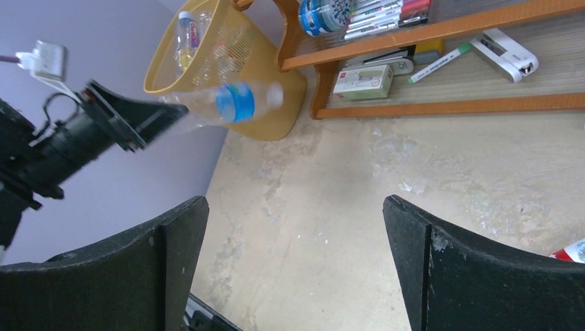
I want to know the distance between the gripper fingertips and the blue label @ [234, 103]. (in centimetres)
~36.3 cm
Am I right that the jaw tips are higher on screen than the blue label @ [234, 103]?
no
